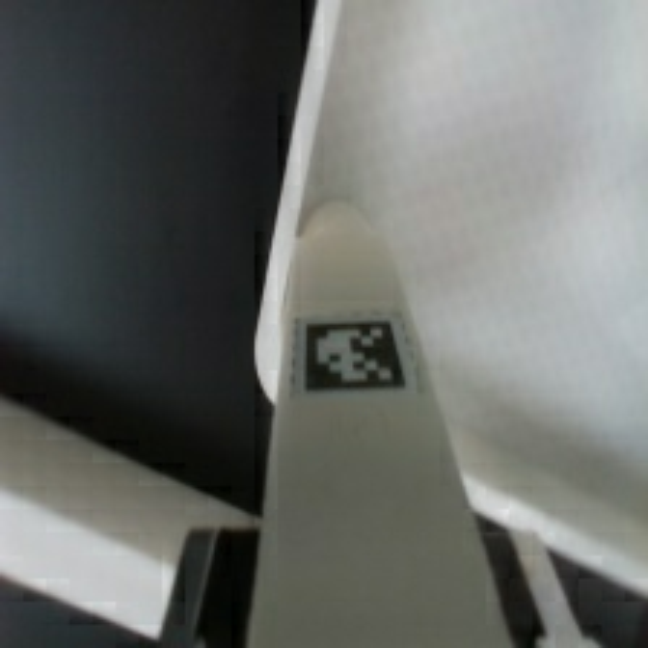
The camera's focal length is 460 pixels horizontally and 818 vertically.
| the spot at (24, 510) z distance from camera (centimeters) | 16.4 |
| depth at the spot at (452, 172) (centimeters) | 17.0 |
| depth reading for the spot at (70, 111) (centimeters) | 16.6 |
| depth of the spot at (273, 160) (centimeters) | 17.0 |
| Distance (the spot at (273, 160), the spot at (18, 496)) (centimeters) | 11.4 |
| the spot at (18, 496) depth from viewpoint (centimeters) | 16.4 |
| the spot at (140, 548) z-depth (centimeters) | 17.0 |
